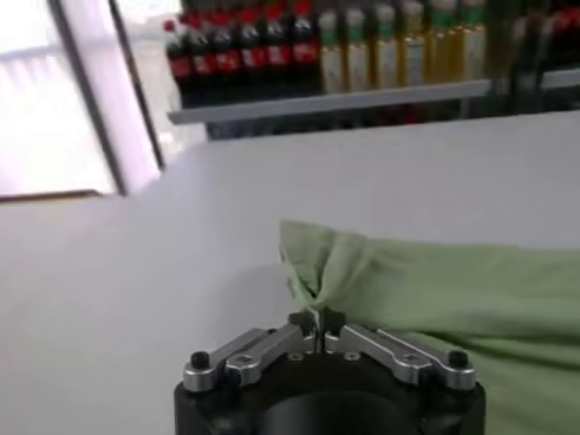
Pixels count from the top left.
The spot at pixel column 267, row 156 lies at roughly 21.2 inches from the camera.
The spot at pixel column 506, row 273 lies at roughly 10.8 inches from the camera.
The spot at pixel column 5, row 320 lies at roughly 12.2 inches from the camera.
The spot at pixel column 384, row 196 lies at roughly 15.7 inches from the camera.
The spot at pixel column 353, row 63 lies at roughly 41.3 inches from the camera.
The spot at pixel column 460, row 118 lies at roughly 48.5 inches from the camera.
